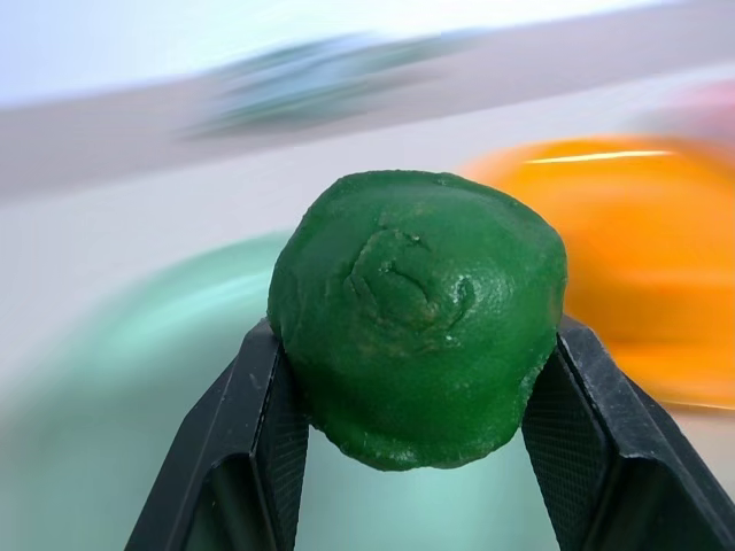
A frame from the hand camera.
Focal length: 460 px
Tell me which of the surface at [146, 308] and the surface at [304, 443] sits nearer to the lens.
the surface at [304, 443]
i need the depth for the surface at [7, 429]
roughly 16.5 centimetres
Could you estimate how far the ball at [416, 333] is from the camera?
roughly 6.5 centimetres
In terms of distance from the camera, by what margin does the surface at [36, 411] exceed the surface at [392, 362]?
roughly 10.7 centimetres
Estimate the camera's range to the surface at [156, 318].
roughly 21.2 centimetres
Is the surface at [288, 285] more distant from the camera than 20 centimetres?
no
What's the straight distance from the surface at [288, 285] over to the surface at [146, 308]?
roughly 16.5 centimetres
